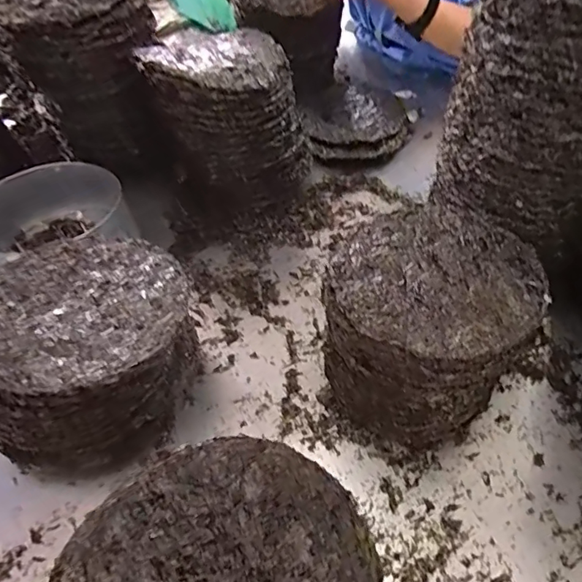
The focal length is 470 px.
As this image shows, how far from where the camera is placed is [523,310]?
0.392 meters

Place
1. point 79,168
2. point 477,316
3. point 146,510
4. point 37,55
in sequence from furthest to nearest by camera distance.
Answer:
point 79,168 → point 37,55 → point 477,316 → point 146,510

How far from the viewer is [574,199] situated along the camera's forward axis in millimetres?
450

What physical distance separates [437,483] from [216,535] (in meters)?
0.261

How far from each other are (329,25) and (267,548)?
919 mm

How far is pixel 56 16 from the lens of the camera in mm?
667

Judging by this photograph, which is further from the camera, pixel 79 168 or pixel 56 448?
pixel 79 168

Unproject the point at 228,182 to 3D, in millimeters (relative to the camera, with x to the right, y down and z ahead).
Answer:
(-86, -156, 725)

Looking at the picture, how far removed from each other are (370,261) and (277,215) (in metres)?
0.346

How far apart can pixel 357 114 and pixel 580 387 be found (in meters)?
0.613

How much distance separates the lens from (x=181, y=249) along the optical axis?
28.46 inches

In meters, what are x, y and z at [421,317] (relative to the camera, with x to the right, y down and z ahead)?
(0.115, 0.024, 0.397)

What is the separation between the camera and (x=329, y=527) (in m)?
0.325

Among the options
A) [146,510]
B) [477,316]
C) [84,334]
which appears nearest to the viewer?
[146,510]

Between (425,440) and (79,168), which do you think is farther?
(79,168)

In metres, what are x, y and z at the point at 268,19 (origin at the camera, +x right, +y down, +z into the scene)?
(-0.033, -0.476, 0.887)

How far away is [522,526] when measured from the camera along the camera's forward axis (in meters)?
0.422

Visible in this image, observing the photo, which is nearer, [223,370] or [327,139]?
[223,370]

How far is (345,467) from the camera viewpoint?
47.8 cm

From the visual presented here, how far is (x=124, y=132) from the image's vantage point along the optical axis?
0.784 metres

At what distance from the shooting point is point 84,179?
785 millimetres

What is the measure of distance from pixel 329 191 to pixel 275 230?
0.417 feet

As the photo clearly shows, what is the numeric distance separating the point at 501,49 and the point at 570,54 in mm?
62
